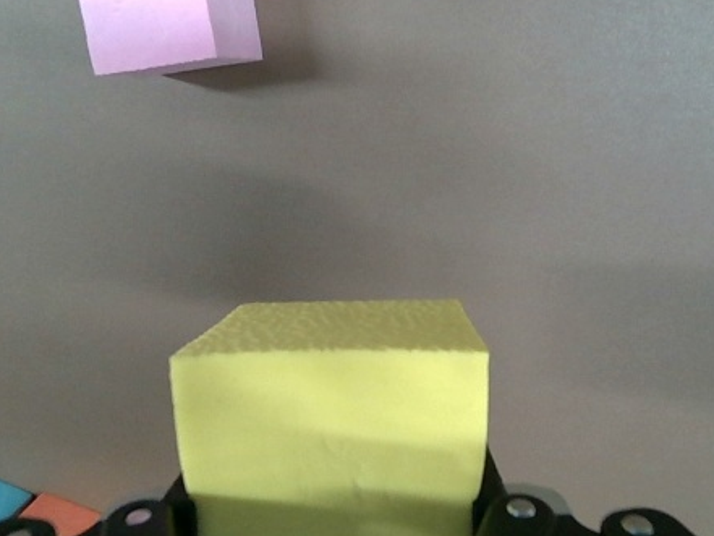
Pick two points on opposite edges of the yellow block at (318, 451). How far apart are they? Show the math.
Actual size ≈ 5.7 cm
Endpoints: (178, 451), (484, 451)
Size in pixels = 484 − 178 = 306 px
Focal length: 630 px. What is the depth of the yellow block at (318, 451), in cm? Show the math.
Distance from the camera = focal length × actual size ÷ size in pixels = 630 × 5.7 ÷ 306 = 11.7 cm
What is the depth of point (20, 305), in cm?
38.2
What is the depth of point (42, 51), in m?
0.341
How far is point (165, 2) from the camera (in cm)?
26.6
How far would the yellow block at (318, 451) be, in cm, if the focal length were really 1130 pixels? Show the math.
Distance from the camera = focal length × actual size ÷ size in pixels = 1130 × 5.7 ÷ 306 = 21.0 cm
